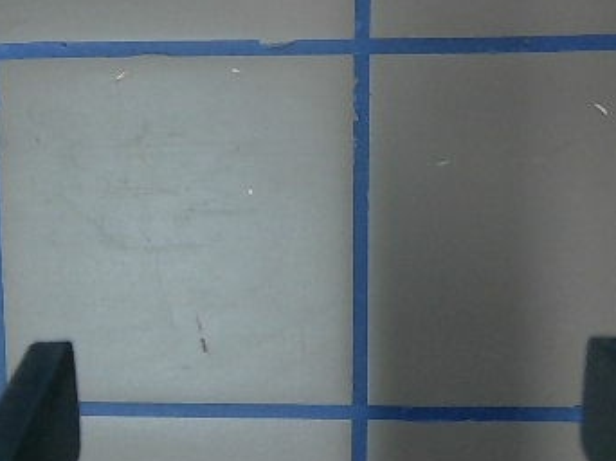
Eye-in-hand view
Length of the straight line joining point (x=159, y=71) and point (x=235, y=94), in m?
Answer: 0.050
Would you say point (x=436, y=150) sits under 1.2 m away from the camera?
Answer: yes
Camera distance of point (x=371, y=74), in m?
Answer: 0.518
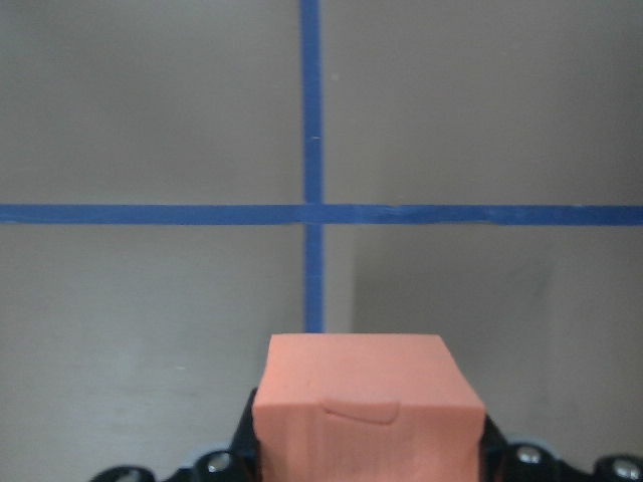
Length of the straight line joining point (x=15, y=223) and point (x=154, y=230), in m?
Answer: 0.072
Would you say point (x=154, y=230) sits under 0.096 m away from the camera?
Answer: no
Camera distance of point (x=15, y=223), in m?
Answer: 0.237
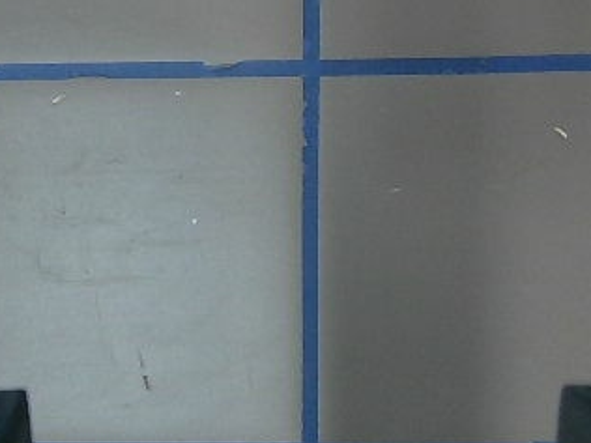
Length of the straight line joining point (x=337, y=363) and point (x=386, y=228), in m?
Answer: 0.088
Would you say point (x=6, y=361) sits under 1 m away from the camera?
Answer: yes
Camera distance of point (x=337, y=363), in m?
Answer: 0.541
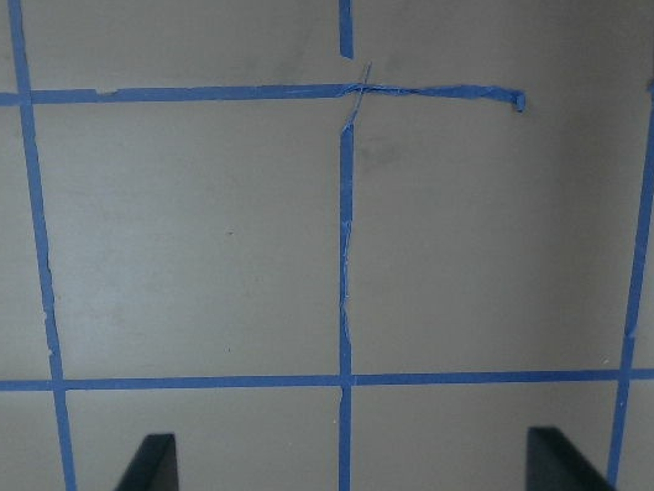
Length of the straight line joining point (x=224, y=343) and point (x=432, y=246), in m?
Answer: 0.191
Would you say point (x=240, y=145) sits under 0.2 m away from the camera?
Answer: no
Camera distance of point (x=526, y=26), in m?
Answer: 0.432
